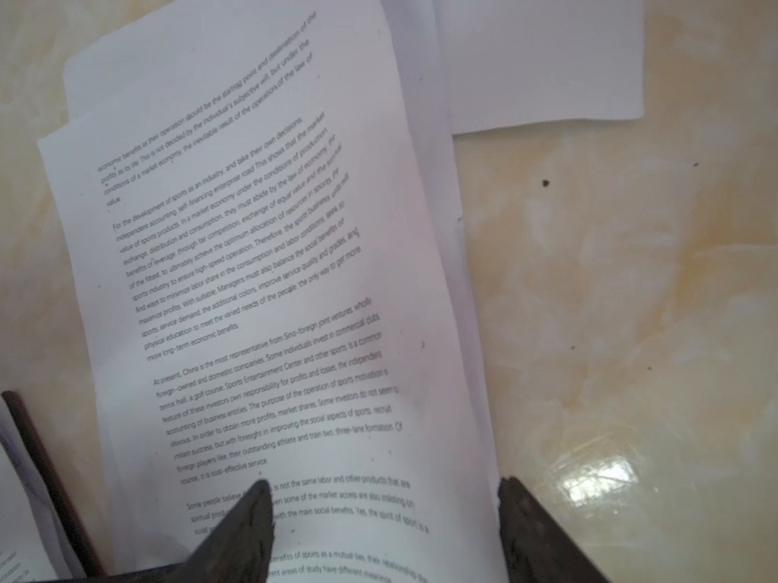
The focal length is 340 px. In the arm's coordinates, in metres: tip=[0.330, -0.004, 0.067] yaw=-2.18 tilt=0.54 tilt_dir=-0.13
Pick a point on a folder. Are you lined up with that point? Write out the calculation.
Folder: at (47, 473)
Going straight down, the gripper lands at: (414, 427)
Gap right in the image ≈ -0.218 m
Gap up in the image ≈ -0.042 m
Image right, in the arm's axes = (cos(yaw), sin(yaw)) = (cos(-2.18), sin(-2.18)) = (-0.572, -0.820)
Image up, in the arm's axes = (-sin(yaw), cos(yaw)) = (0.820, -0.572)
Move = gap right × image right + gap up × image up = -0.218 × (-0.572, -0.820) + (-0.042) × (0.820, -0.572) = (0.090, 0.203) m
New position = tip + move = (0.330, -0.004) + (0.090, 0.203) = (0.420, 0.199) m
Length of the move = √(0.090² + 0.203²) = 0.222 m
Lined up (within 0.02 m)? 0.222 ≥ 0.02, so no
